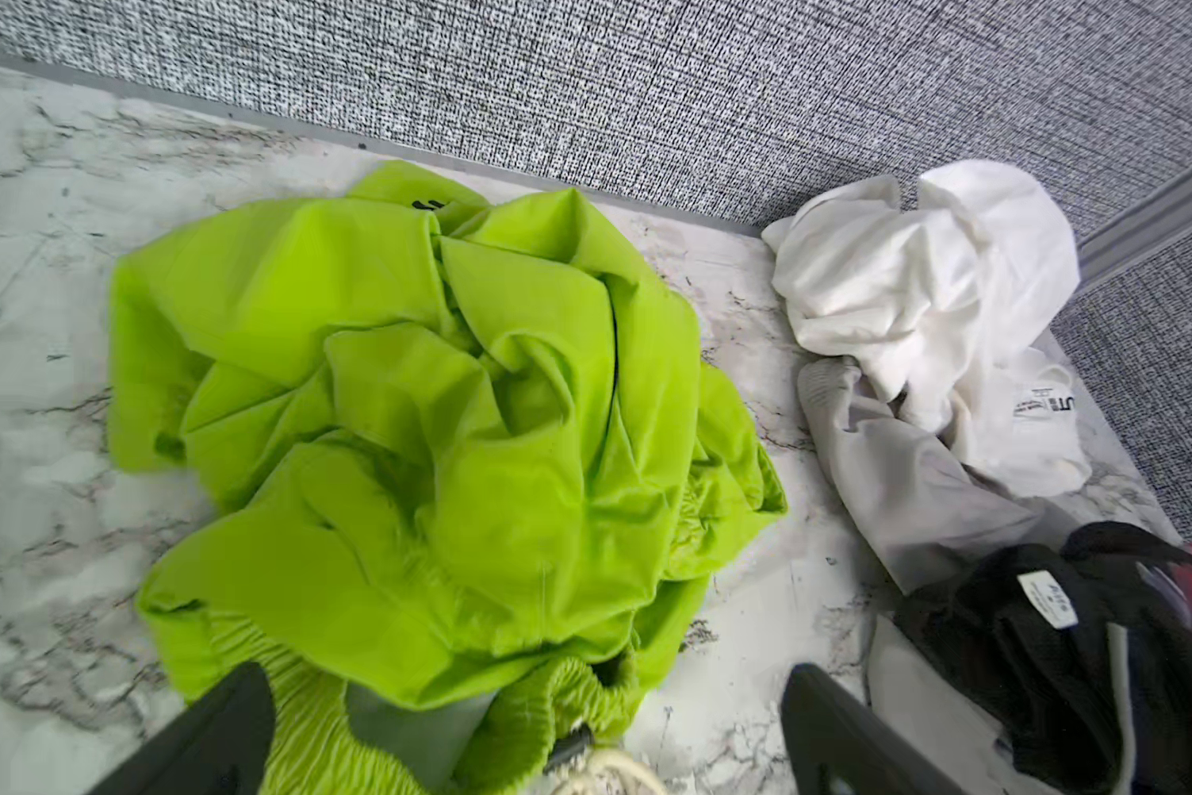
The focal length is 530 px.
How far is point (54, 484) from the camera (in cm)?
23.1
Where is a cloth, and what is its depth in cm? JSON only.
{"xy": [417, 370], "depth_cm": 22.5}
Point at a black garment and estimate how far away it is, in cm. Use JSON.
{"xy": [1036, 671], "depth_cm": 27.4}
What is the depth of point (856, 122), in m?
0.460
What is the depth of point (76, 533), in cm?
22.6
